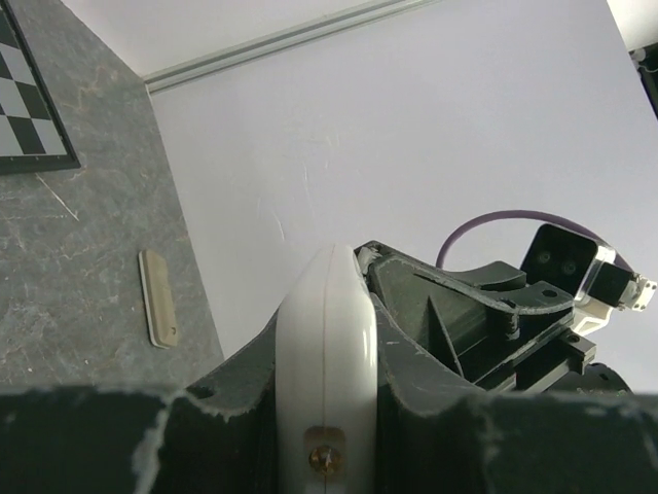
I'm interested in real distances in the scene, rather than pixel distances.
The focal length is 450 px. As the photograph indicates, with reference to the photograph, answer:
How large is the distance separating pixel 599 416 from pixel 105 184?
0.628 meters

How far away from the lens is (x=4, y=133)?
1.244 feet

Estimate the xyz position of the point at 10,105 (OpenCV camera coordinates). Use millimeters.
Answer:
(-284, -126, 399)

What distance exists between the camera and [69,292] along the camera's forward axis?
1.416 feet

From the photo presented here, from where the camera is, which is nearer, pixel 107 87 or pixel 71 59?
pixel 71 59

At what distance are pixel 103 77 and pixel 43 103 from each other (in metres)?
0.247

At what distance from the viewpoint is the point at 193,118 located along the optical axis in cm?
89.4

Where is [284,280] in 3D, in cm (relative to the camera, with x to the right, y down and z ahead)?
(-8.5, 6.4, 85.3)

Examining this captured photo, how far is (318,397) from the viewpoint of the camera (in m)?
0.075

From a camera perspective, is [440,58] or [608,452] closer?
[608,452]

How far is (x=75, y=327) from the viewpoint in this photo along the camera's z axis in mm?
424

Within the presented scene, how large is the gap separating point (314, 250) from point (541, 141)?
19.27 inches

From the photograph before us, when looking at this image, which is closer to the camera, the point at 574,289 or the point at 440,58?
the point at 574,289

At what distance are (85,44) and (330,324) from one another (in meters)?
0.733

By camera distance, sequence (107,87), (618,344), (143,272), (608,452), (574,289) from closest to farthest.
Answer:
(608,452)
(574,289)
(143,272)
(107,87)
(618,344)

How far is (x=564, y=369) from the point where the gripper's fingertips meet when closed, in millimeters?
148

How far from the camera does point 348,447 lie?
7.5cm

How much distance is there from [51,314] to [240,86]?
63.1 cm

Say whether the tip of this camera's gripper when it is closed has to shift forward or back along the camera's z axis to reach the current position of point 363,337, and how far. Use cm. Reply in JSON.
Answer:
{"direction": "back", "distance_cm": 7.2}

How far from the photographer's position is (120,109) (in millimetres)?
700

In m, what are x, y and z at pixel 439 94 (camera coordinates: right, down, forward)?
(0.219, -0.302, 0.873)

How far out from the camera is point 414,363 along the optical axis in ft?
0.296

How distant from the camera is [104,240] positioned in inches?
20.83

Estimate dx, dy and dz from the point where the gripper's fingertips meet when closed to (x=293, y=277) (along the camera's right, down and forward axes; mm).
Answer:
(-68, 39, 704)

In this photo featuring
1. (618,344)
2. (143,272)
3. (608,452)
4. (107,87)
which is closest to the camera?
(608,452)

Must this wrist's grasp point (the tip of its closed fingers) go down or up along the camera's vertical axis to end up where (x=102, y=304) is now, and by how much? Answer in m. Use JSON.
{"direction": "down", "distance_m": 0.042}

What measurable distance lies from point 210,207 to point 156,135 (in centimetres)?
16.4
